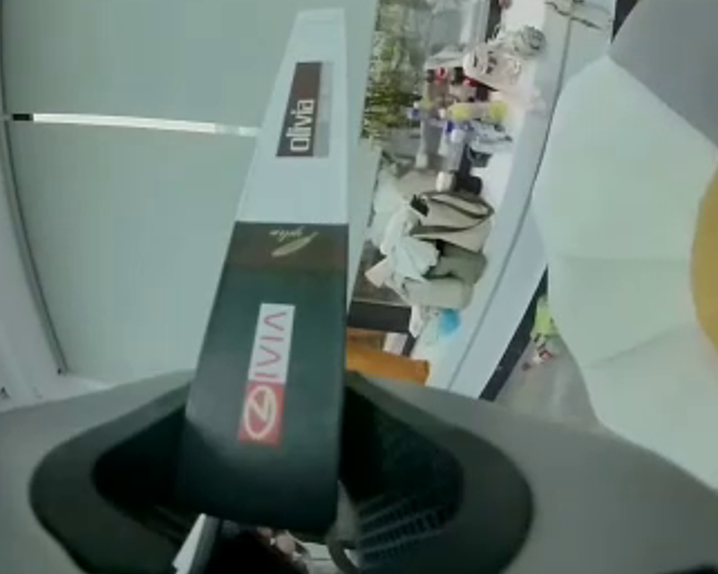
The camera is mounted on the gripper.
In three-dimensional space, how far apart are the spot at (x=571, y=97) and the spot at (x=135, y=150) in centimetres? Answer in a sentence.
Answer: Between the spot at (x=571, y=97) and the spot at (x=135, y=150), the distance is 148.5 cm.
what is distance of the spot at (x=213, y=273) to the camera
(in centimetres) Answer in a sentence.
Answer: The range from the camera to the spot at (x=213, y=273) is 144.8 cm.
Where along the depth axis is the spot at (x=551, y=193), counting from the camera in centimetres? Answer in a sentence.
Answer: The range from the camera to the spot at (x=551, y=193) is 79.2 cm.
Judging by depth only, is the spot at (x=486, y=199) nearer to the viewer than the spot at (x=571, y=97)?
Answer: no
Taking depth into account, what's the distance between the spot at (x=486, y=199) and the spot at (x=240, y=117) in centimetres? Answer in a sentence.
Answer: Taking depth into account, the spot at (x=486, y=199) and the spot at (x=240, y=117) are 95.8 cm apart.
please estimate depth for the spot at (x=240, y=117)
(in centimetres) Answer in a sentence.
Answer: Seen from the camera, the spot at (x=240, y=117) lies at a depth of 106.7 cm.
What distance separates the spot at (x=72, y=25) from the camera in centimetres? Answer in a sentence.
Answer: The distance between the lens and the spot at (x=72, y=25) is 75.5 cm.
